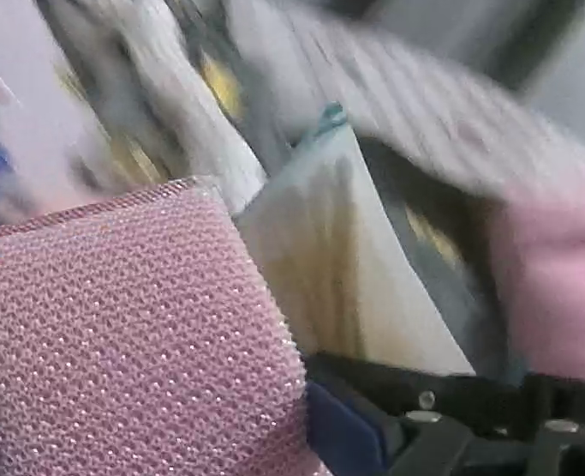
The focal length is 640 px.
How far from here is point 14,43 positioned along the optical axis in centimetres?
57.7

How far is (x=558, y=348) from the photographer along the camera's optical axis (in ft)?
1.77

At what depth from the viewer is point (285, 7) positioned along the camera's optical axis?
859 millimetres

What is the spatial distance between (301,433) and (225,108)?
1.676 feet

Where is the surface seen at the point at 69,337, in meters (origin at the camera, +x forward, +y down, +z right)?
(0.127, 0.021, -0.046)

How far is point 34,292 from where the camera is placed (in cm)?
12.8

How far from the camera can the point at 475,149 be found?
84.2cm

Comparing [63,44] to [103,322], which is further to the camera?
[63,44]

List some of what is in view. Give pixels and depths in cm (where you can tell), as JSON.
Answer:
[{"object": "pink sleeve", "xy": [578, 282], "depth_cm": 58.7}, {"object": "pink mesh sponge", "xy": [115, 334]}]

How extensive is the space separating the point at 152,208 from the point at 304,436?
0.06 m

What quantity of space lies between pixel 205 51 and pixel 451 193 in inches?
12.64

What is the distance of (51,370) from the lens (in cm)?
12.3

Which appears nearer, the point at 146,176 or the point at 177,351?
the point at 177,351

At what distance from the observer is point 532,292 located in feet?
2.01

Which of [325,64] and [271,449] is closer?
[271,449]

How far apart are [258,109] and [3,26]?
27.5 centimetres

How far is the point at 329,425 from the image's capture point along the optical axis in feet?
0.42

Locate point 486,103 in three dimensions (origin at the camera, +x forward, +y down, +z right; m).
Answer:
(1.037, -0.220, 0.333)
